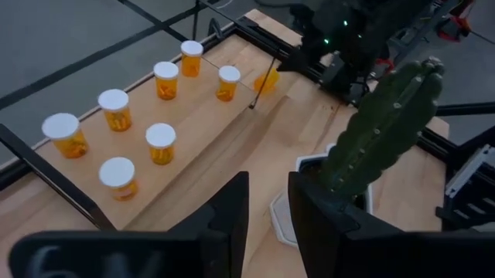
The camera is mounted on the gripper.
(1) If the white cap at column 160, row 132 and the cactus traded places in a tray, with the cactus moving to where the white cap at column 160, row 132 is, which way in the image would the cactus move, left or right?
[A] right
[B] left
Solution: B
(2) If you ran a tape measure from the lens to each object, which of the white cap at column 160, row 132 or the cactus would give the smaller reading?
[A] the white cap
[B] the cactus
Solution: B
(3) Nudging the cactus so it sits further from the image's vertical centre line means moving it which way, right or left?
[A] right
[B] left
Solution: A
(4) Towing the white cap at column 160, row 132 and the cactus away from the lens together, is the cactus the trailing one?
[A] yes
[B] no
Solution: A
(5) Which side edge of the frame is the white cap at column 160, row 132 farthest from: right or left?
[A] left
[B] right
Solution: B
